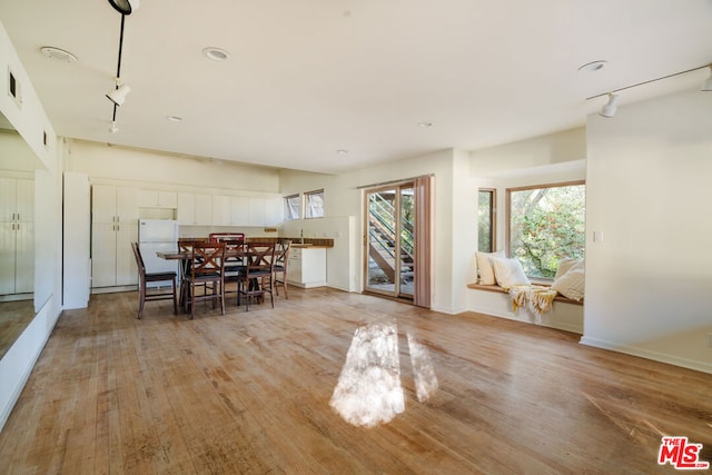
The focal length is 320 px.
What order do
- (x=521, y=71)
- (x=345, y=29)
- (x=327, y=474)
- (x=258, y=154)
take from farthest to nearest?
(x=258, y=154) > (x=521, y=71) > (x=345, y=29) > (x=327, y=474)

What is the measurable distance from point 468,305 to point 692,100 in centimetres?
322

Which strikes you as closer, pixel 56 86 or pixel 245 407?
pixel 245 407

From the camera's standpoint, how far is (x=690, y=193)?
2766 mm

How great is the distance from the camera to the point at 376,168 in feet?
18.9

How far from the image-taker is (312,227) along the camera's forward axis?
23.9 feet

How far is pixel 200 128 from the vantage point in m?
3.79

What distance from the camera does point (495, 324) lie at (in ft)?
13.5

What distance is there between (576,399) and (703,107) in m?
2.67

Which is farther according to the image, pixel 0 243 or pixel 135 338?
pixel 135 338

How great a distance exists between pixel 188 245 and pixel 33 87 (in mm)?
2042

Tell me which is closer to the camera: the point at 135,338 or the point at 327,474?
the point at 327,474

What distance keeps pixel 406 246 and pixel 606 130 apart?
119 inches

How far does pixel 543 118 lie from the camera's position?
340 cm

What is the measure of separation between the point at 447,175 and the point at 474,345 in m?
2.42

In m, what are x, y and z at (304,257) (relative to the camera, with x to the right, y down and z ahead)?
(-1.04, 0.40, 6.48)

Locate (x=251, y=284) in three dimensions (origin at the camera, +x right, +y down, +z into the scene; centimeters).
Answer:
(-178, 80, 552)

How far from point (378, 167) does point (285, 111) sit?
2.71 m

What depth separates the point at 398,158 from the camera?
17.1 feet

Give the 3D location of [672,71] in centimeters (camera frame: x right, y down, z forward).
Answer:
(239, -125, 243)

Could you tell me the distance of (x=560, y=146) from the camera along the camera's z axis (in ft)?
12.7

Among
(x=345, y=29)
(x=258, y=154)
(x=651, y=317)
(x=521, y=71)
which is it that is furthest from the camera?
(x=258, y=154)

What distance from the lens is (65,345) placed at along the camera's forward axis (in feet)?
10.4
